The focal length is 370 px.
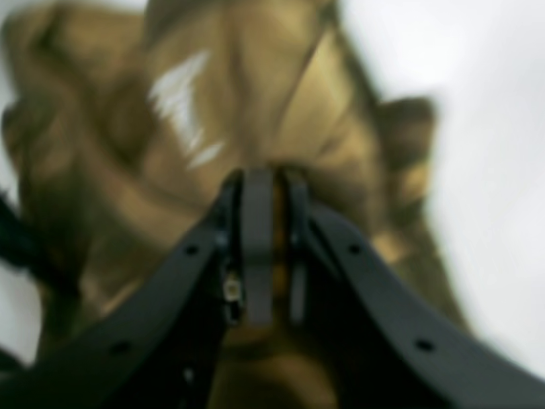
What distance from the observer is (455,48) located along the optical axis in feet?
0.632

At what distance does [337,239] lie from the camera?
8.6 centimetres

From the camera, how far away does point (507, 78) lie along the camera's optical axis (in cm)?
18.4

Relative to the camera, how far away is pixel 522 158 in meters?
0.175

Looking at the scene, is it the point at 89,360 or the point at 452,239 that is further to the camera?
the point at 452,239

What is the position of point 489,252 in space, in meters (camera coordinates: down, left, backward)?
(0.022, -0.100, -0.169)

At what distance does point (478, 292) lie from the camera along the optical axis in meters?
0.165

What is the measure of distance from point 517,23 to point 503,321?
14.9 centimetres

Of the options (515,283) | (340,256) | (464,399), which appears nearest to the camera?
(464,399)

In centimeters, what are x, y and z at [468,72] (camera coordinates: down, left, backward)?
(-6.7, -10.0, -18.9)

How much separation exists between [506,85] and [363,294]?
0.170m

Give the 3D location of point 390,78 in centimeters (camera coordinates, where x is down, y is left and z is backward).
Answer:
(-6.6, -6.2, -19.6)

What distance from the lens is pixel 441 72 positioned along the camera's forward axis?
0.191 meters

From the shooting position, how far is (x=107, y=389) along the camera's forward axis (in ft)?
0.156

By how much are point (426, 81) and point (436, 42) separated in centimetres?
2.3

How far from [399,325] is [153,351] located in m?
0.040

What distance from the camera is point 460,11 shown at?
19.7 cm

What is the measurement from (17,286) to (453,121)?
257 millimetres

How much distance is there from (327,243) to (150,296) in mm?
40

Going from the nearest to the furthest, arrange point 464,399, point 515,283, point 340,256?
point 464,399
point 340,256
point 515,283

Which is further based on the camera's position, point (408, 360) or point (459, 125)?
point (459, 125)

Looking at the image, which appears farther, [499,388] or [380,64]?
[380,64]

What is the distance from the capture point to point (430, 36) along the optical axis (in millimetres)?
197
